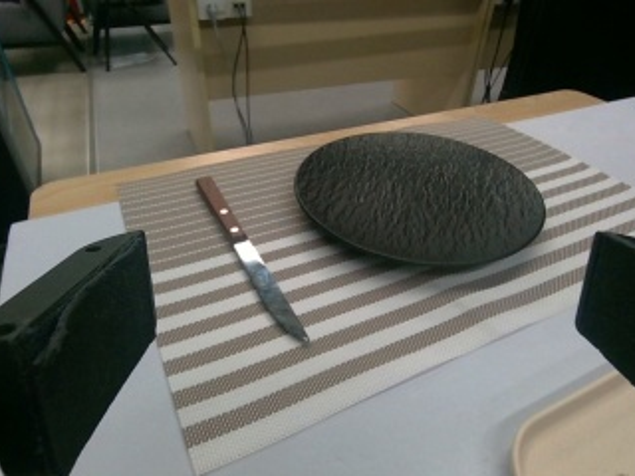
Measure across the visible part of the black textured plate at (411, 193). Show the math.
Real span ≈ 20.2 cm
Opposite edges: (296, 174), (543, 223)
Apparent span = √((543 − 296)² + (223 − 174)²) = 252 px
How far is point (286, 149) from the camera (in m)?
0.472
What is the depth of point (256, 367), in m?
0.247
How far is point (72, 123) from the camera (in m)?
2.119
